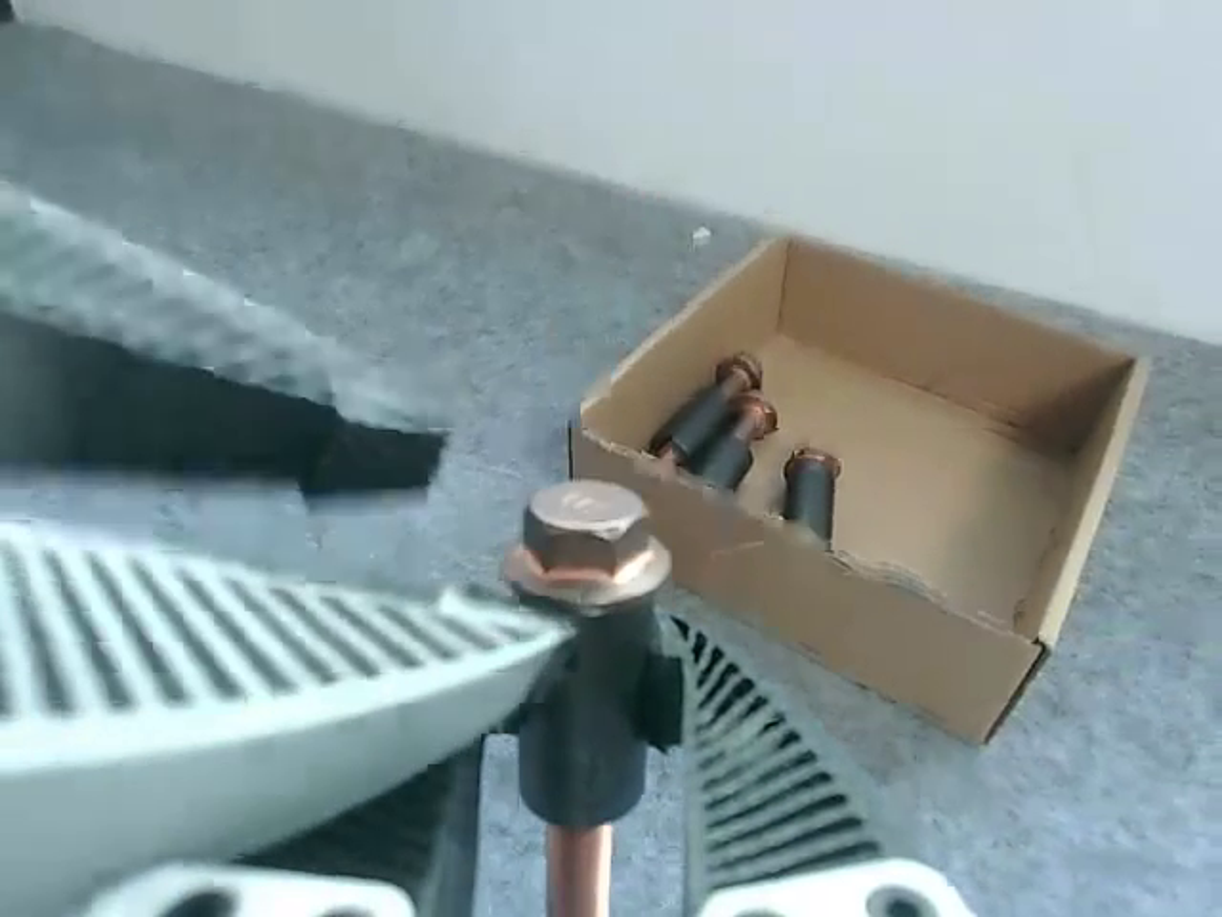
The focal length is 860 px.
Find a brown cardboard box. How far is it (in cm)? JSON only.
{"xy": [978, 425], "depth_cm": 36.8}
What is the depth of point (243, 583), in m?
0.083
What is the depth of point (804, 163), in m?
0.460
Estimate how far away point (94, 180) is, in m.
0.502
